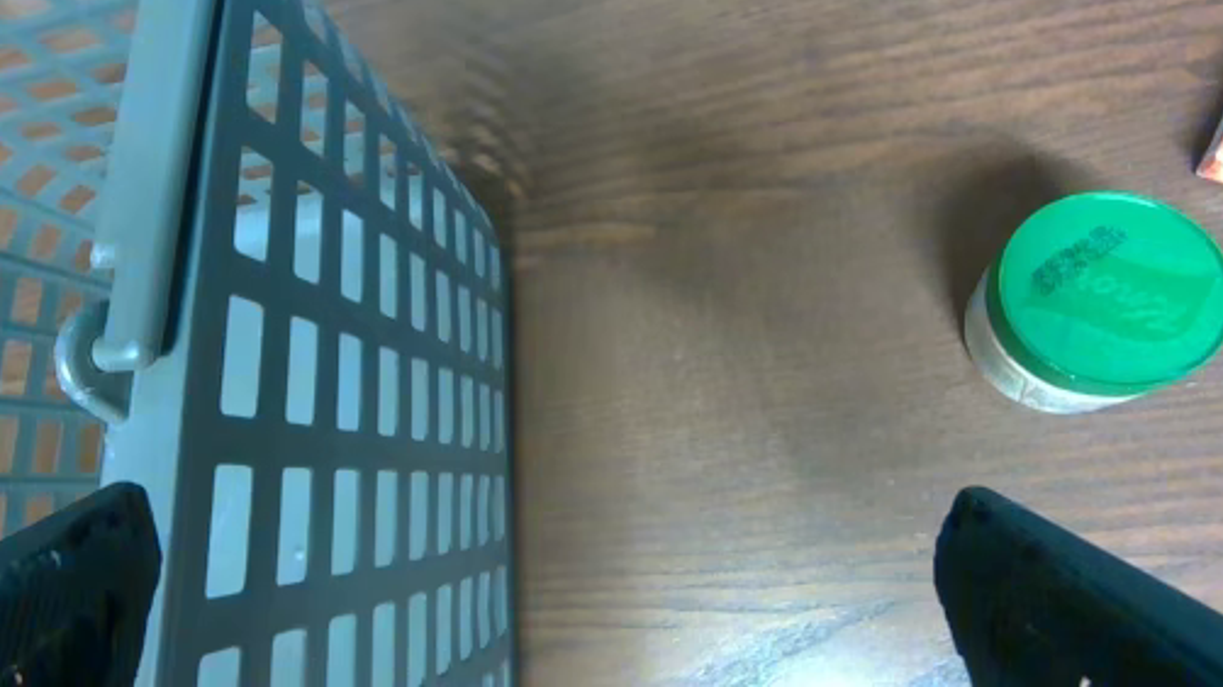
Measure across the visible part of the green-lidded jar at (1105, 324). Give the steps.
Physical span ≈ 6.6 cm
Opposite edges: (1053, 202), (1136, 395)
Apparent span = sqrt((1136 - 1053)^2 + (395 - 202)^2) = 210 px
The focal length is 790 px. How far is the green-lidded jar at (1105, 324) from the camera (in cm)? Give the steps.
Distance from the camera = focal length * physical span / apparent span = 790 * 6.6 / 210 = 24.8 cm
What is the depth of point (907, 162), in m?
0.37
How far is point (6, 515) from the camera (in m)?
0.37
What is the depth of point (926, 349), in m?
0.34
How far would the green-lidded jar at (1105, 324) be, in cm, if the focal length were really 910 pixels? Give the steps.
Distance from the camera = focal length * physical span / apparent span = 910 * 6.6 / 210 = 28.6 cm
